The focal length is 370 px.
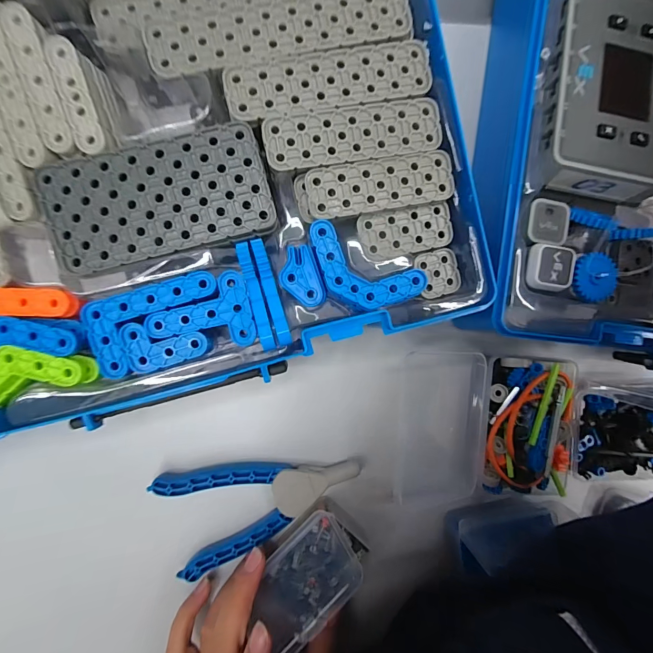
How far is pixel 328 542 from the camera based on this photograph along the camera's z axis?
0.237 meters

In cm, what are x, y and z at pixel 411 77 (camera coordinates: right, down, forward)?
(4.3, -12.4, 19.4)

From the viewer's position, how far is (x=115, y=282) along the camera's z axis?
0.185 m

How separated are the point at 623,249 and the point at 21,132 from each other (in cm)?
30.4

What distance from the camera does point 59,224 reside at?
18.2 cm

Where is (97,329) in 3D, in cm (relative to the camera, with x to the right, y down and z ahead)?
(-10.8, 0.3, 18.4)

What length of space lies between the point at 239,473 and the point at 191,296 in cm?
12.4

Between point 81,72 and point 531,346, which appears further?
point 531,346

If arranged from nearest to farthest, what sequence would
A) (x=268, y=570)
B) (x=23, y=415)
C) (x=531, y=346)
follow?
(x=23, y=415), (x=268, y=570), (x=531, y=346)

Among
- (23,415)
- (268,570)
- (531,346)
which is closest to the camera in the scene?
(23,415)

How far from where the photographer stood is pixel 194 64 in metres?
0.186

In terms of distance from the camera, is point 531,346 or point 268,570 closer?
point 268,570

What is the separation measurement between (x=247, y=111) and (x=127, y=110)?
0.079 metres

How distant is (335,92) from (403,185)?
2.18 inches

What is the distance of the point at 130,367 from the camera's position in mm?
185

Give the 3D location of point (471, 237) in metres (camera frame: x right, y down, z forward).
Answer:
(0.078, -0.047, 0.199)

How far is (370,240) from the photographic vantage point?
201mm

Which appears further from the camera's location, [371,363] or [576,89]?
[371,363]

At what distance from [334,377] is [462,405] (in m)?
0.093

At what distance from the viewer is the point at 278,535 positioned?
240mm

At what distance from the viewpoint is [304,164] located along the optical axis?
0.626 feet

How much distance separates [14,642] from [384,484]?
0.929 feet

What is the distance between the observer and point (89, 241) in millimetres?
184
